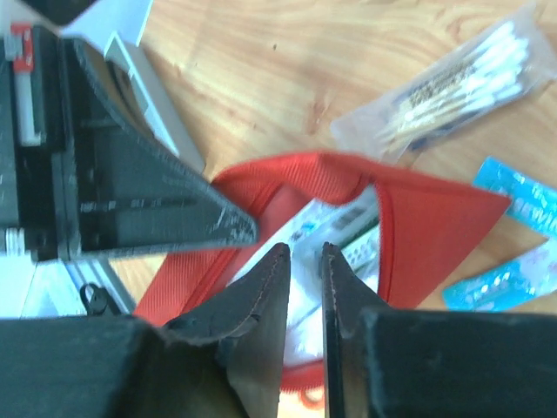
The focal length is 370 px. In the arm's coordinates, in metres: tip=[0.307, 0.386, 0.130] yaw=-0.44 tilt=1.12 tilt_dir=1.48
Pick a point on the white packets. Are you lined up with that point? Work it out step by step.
White packets: at (335, 226)
Where the gripper would land, going straight down: (359, 252)
Error right in the image ≈ -0.007 m
Error up in the image ≈ 0.012 m
Image right, in the arm's axes = (cos(yaw), sin(yaw)) = (cos(-0.44), sin(-0.44)) = (0.905, -0.426)
Image up, in the arm's axes = (-sin(yaw), cos(yaw)) = (0.426, 0.905)
Move = error right × image right + error up × image up = -0.007 × (0.905, -0.426) + 0.012 × (0.426, 0.905) = (-0.001, 0.014) m
Goal = tip + move = (0.307, 0.386) + (-0.001, 0.014) = (0.306, 0.400) m
Distance to move = √((-0.001)² + 0.014²) = 0.014 m
Lined up (within 0.02 m)? 0.014 < 0.02, so yes
